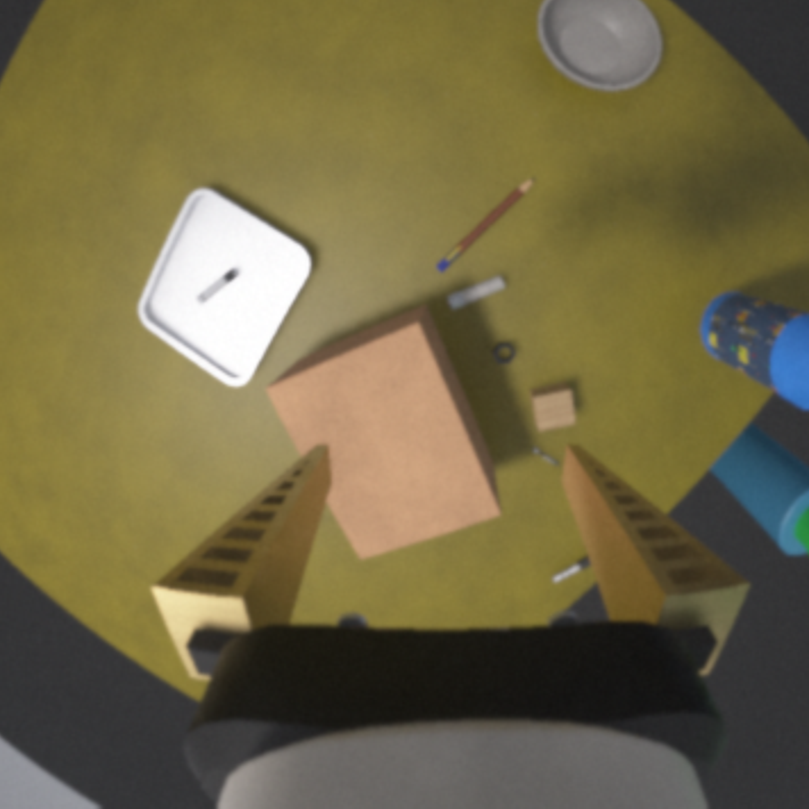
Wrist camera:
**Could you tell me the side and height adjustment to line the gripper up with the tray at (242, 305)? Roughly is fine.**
Left 0.17 m, up 0.01 m

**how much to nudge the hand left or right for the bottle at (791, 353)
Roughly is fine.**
Right 0.22 m

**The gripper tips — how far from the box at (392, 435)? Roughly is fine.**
0.18 m

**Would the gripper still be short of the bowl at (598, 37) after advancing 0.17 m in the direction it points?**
Yes

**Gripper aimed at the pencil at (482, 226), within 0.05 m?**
No

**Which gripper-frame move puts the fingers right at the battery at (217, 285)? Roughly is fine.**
Left 0.18 m, up 0.03 m, forward 0.24 m

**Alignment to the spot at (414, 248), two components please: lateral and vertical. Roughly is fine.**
Left 0.02 m, up 0.05 m

